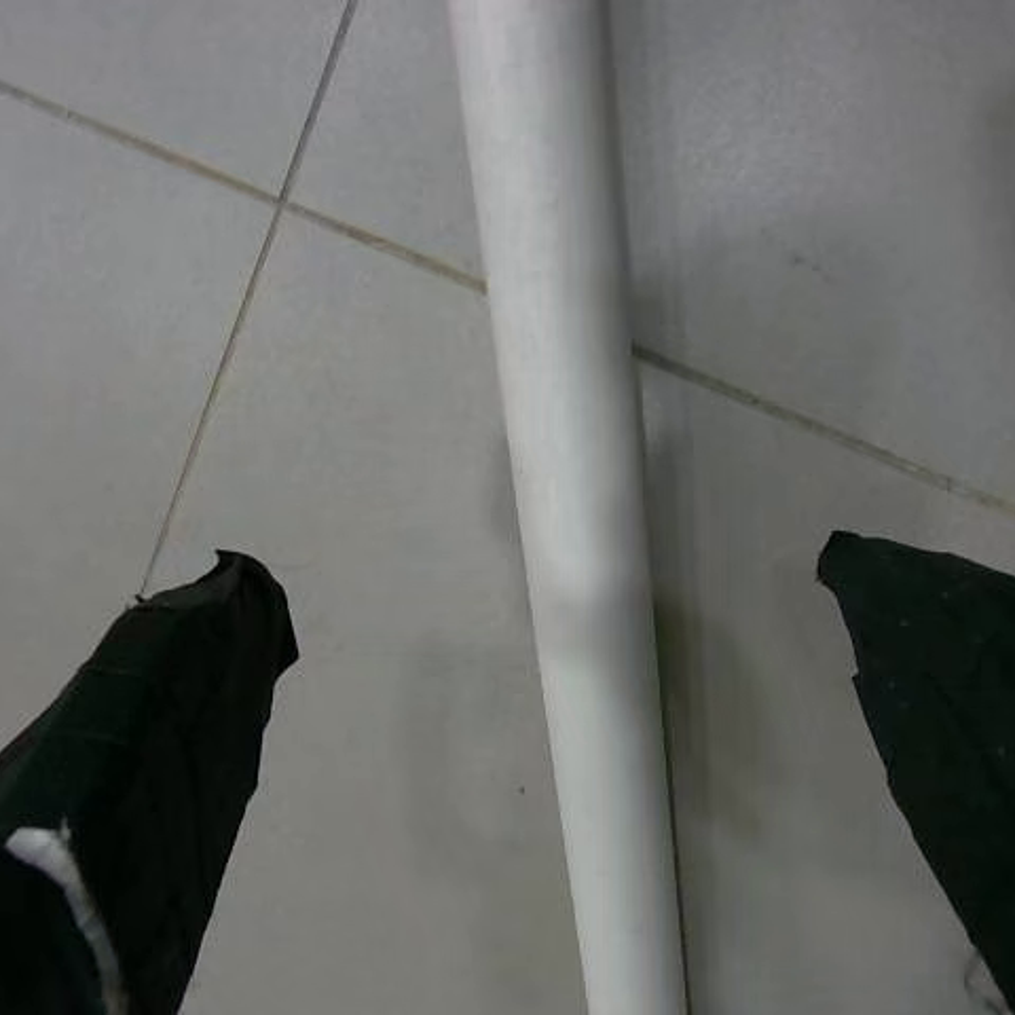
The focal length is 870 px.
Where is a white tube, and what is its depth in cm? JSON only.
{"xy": [582, 614], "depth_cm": 18.0}
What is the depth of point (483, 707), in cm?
22.1
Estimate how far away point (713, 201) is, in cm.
19.0
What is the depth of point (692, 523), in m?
0.204
